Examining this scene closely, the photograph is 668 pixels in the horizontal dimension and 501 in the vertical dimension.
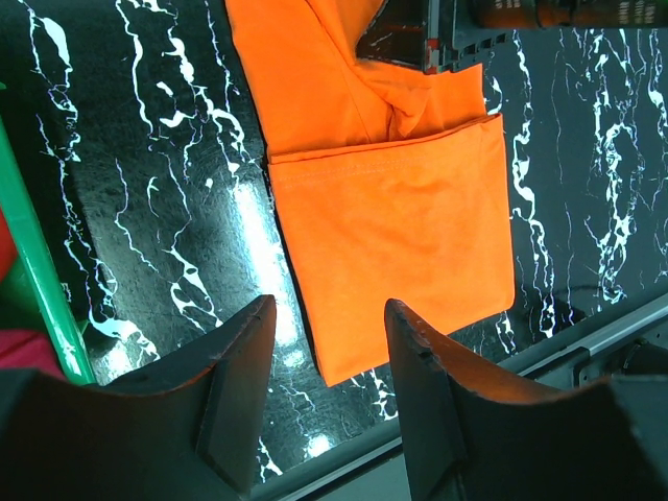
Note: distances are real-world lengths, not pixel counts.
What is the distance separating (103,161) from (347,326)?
21.5 centimetres

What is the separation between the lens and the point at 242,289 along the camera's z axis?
316 millimetres

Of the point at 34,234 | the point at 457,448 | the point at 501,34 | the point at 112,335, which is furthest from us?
the point at 112,335

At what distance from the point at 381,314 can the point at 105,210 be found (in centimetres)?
22.4

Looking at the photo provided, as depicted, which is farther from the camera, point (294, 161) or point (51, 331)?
point (294, 161)

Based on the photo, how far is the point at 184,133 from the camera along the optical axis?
28.2 centimetres

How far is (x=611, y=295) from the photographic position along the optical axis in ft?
1.63

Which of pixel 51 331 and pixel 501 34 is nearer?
pixel 51 331

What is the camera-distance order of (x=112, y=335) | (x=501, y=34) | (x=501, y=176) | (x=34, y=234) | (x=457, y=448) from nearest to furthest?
(x=457, y=448)
(x=34, y=234)
(x=501, y=34)
(x=112, y=335)
(x=501, y=176)

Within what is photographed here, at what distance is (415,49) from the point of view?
27.1cm

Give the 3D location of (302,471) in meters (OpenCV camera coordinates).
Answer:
(-0.031, 0.198, 0.369)

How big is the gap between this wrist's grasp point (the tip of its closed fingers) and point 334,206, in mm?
177

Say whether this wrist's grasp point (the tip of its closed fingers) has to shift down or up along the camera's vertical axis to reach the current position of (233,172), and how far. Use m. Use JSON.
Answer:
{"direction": "up", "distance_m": 0.079}

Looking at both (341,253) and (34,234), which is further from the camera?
(341,253)

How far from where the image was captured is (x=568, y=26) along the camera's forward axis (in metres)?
0.20

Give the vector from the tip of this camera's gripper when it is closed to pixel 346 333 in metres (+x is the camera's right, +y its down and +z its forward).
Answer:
(0.011, 0.047, 0.191)

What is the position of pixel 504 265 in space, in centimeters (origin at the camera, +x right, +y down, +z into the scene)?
(16.5, 1.1, 39.5)

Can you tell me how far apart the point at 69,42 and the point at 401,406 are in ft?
0.94

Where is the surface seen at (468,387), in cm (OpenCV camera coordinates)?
(2.2, 2.3, 6.9)

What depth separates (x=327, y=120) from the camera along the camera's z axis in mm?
312

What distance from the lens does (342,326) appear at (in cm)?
33.8

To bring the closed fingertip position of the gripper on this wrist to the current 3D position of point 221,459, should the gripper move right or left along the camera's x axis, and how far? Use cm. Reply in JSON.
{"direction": "left", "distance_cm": 2.1}

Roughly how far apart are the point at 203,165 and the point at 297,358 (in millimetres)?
173

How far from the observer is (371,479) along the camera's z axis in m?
0.40

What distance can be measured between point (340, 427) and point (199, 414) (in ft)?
1.09

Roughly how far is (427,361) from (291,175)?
0.23 m

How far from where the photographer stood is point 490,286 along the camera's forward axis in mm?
390
